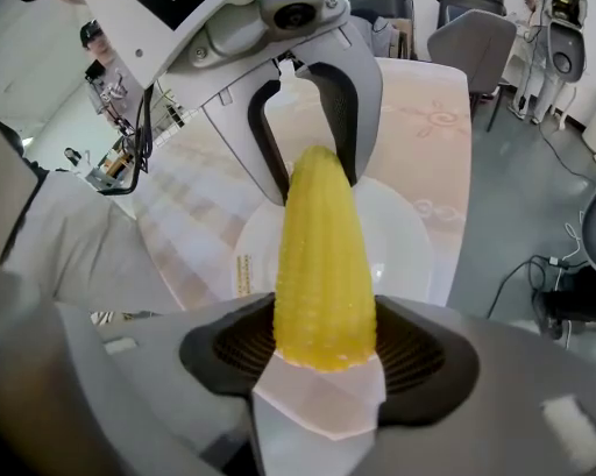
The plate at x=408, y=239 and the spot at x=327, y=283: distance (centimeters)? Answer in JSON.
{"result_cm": 7.9}
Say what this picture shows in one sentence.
Two robotic grippers hold a yellow ear of corn above a white plate on a table.
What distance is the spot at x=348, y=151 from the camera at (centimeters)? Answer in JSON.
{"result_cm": 10.9}
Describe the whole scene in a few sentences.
A yellow ear of corn is held between two grippers with dark finger pads, one at the top and one at the bottom of the view. Below it, a white plate sits on a pale patterned table. Around the table are a grey floor with cables, a grey chair, and a person in a dark cap at the upper left.
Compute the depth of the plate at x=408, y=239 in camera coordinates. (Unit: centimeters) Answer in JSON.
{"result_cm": 11.7}
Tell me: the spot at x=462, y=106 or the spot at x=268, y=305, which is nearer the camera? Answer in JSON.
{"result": "spot at x=268, y=305"}
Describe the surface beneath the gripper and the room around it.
A table with a pale, patterned pinkish-beige top stands in an indoor room with a grey floor.
